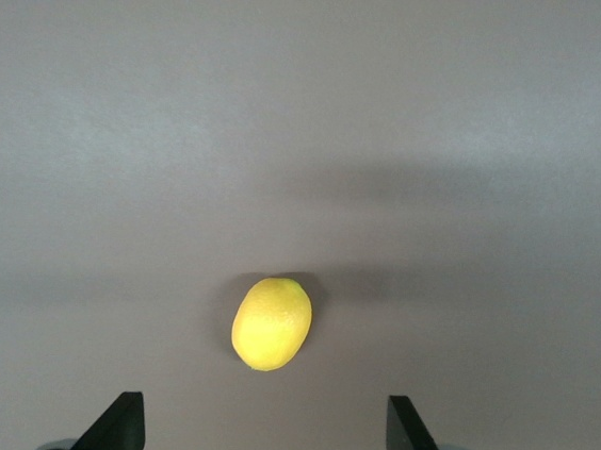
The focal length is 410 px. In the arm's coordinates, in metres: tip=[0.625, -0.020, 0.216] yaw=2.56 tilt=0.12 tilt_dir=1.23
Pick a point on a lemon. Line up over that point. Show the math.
Lemon: at (271, 327)
Spot straight below the gripper: (273, 294)
Error right in the picture ≈ -0.002 m
Error up in the picture ≈ -0.024 m
Picture right, in the arm's axes = (cos(yaw), sin(yaw)) = (cos(2.56), sin(2.56)) = (-0.836, 0.549)
Picture up, in the arm's axes = (-sin(yaw), cos(yaw)) = (-0.549, -0.836)
Move = error right × picture right + error up × picture up = -0.002 × (-0.836, 0.549) + (-0.024) × (-0.549, -0.836) = (0.015, 0.019) m
Target = tip + move = (0.625, -0.020) + (0.015, 0.019) = (0.640, -0.001) m
Distance to move = √(0.015² + 0.019²) = 0.024 m
Lined up already (within 0.02 m)? 0.024 ≥ 0.02, so no
